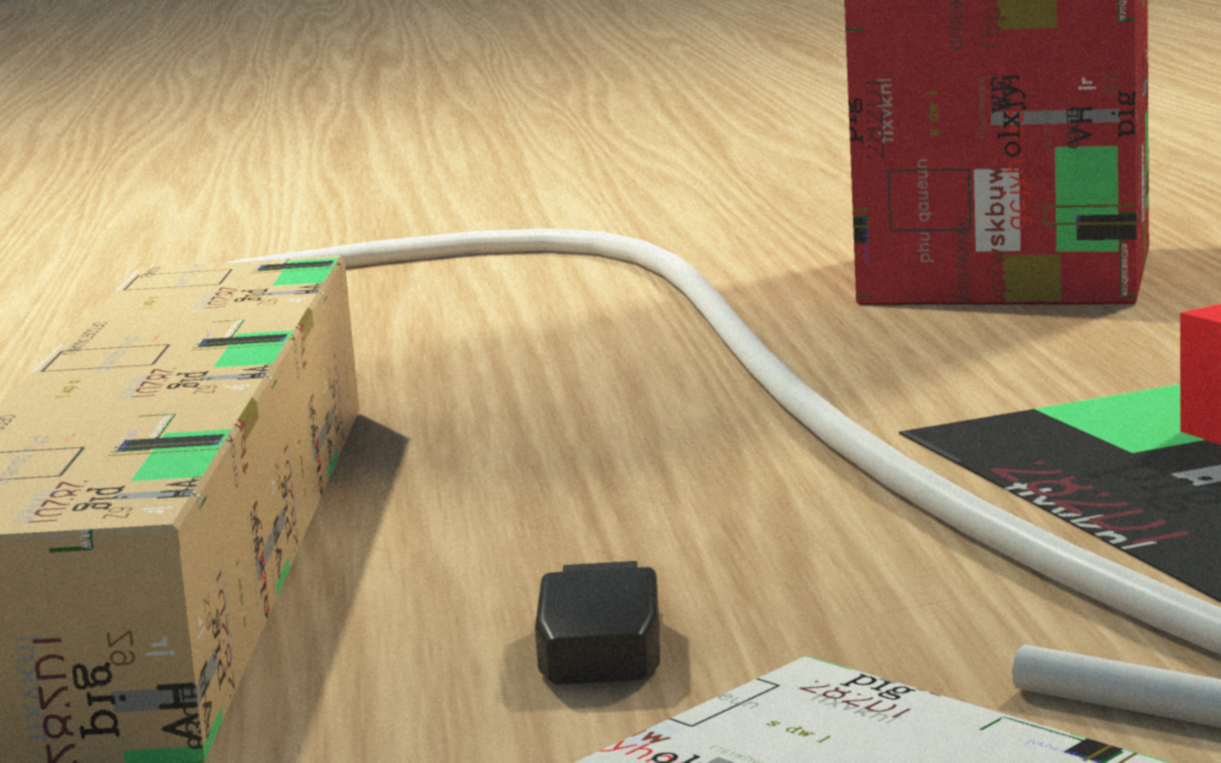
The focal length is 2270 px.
Along the viewing direction, how far away is point (172,403)? 38.5 cm.
What's the range from the camera to point (74,581)? 32.1 cm.
Is distance camera to the plug @ (598,623) smaller than 27 cm? No.
which is nearer, point (590,450) or point (970,208) Point (590,450).
How far back from the lens is point (1092,159)? 55.8 cm.
